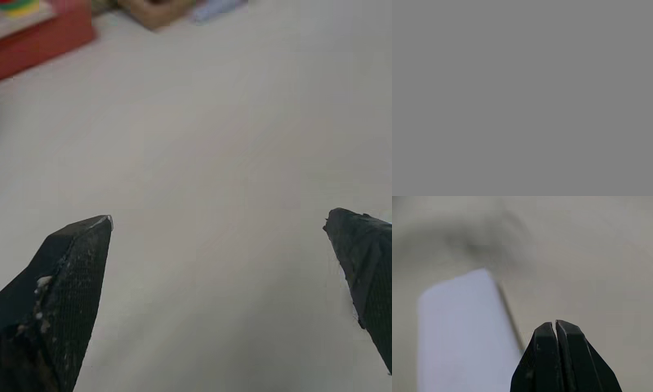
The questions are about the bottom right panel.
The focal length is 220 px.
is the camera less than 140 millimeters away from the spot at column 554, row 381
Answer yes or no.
yes
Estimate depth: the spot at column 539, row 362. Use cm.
Somewhere near 6.5 centimeters.
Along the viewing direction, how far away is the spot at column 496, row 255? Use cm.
The depth is 29.5 centimeters.
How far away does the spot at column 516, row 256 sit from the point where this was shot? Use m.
Depth: 0.287 meters.
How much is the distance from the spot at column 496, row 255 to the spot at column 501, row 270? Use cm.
Close to 3.2 centimeters.
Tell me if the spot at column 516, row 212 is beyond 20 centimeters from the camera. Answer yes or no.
yes
